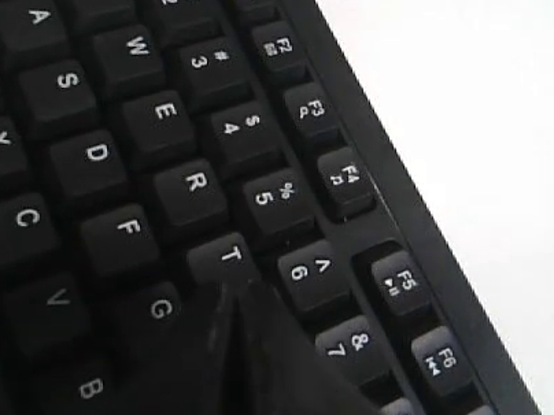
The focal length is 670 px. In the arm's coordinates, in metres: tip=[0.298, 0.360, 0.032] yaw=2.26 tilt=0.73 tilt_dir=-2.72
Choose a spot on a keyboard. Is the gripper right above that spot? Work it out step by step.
Keyboard: pixel (78, 103)
Spot straight below the gripper: (203, 374)
Offset right in the picture ≈ -0.031 m
Offset up in the picture ≈ 0.059 m
Picture right, in the arm's axes = (cos(yaw), sin(yaw)) = (cos(2.26), sin(2.26)) = (-0.636, 0.772)
Picture up, in the arm's axes = (-sin(yaw), cos(yaw)) = (-0.772, -0.636)
Move = offset right × picture right + offset up × picture up = -0.031 × (-0.636, 0.772) + 0.059 × (-0.772, -0.636) = (-0.026, -0.061) m
Goal = tip + move = (0.298, 0.360) + (-0.026, -0.061) = (0.272, 0.299) m
Distance to move = √((-0.026)² + (-0.061)²) = 0.066 m
Lined up (within 0.02 m)? 0.066 ≥ 0.02, so no
